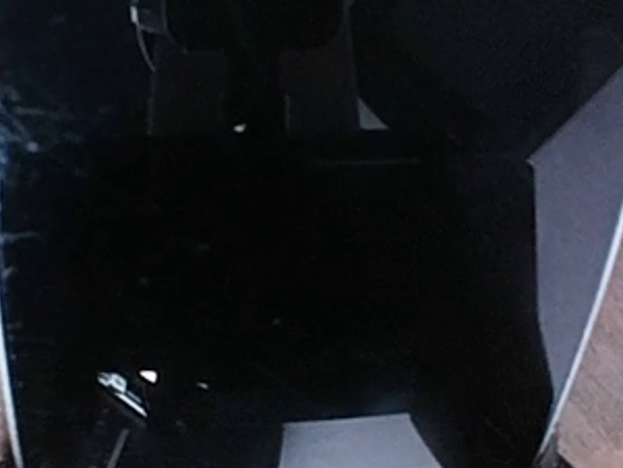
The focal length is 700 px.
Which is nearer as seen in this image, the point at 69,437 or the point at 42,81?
the point at 42,81

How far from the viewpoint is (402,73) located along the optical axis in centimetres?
7.2

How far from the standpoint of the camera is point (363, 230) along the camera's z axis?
80mm

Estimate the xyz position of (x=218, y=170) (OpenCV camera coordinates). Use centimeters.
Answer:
(-1.0, -0.7, 7.4)

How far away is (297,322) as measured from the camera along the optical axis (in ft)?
0.275

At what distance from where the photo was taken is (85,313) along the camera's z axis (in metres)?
0.080

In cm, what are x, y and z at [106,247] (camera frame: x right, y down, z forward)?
(-2.3, 0.2, 7.7)

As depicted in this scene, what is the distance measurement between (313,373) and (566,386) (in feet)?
0.123

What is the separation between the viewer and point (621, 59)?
75mm

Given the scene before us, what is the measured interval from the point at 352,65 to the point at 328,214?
1.7 cm

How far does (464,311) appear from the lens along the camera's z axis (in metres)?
0.087

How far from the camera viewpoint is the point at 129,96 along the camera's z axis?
0.069 meters

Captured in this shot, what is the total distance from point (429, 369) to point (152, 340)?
0.116ft

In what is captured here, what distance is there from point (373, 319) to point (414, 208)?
1.5cm

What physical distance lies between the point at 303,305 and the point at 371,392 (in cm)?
1.7

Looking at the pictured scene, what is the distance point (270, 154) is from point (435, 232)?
22mm

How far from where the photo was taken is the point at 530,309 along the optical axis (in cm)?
8.8

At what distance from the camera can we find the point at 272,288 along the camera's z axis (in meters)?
0.081

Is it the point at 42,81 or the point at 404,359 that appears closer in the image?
the point at 42,81

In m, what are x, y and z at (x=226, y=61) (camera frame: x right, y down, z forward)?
(-0.008, -0.017, 0.069)
